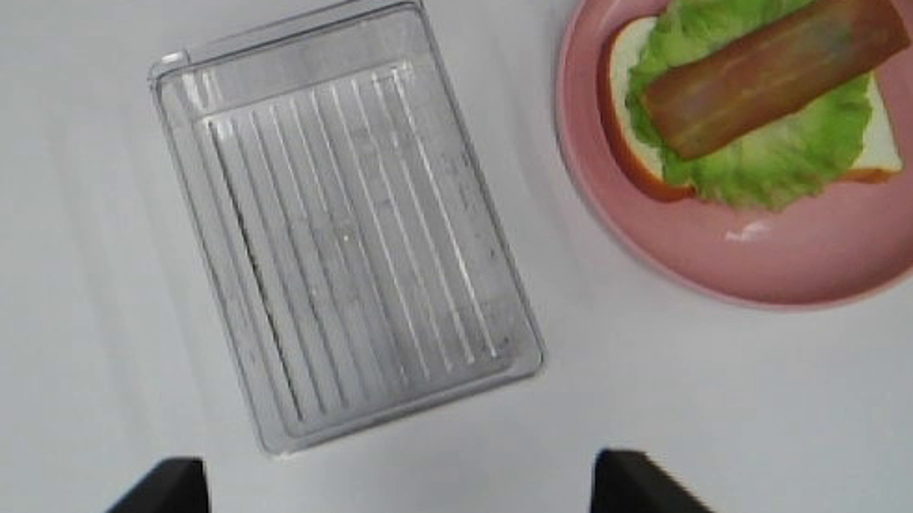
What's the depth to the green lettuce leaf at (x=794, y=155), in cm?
Close to 44.1 cm.
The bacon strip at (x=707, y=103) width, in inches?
It measures about 1.7 in.
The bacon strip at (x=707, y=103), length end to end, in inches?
close to 5.0 in
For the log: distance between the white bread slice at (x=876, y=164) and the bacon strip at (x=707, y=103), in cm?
Roughly 8.7 cm.
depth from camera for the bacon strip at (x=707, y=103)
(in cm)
About 44.1 cm.
